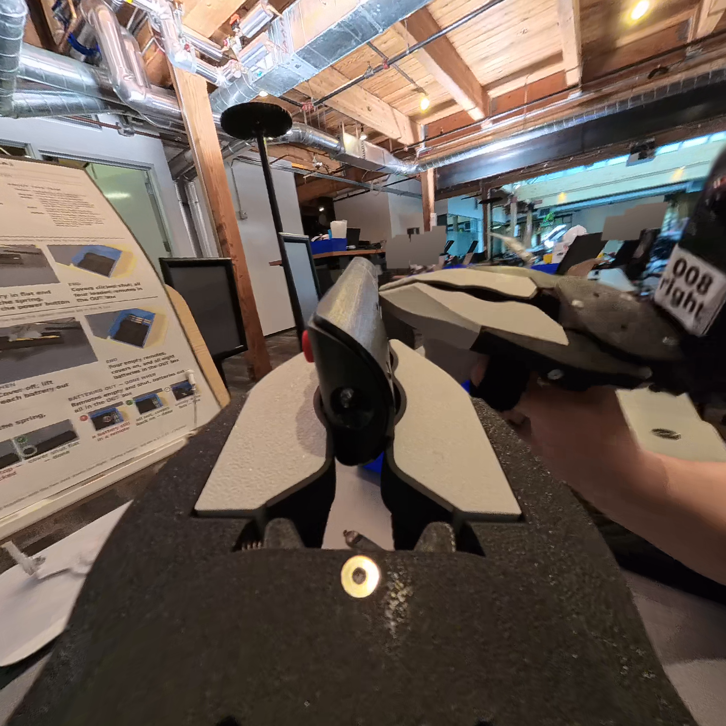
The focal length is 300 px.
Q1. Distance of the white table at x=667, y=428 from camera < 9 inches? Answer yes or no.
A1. No

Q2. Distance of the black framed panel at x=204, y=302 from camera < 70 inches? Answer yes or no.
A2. Yes

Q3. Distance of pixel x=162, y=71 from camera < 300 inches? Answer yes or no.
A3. Yes

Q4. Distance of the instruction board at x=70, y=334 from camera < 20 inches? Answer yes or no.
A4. Yes

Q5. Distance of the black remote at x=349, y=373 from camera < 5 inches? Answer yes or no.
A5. Yes

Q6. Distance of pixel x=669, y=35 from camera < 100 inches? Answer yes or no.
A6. No

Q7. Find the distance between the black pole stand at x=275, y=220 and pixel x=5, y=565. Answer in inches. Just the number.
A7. 74.2

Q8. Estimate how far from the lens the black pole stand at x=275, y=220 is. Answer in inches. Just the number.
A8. 75.8

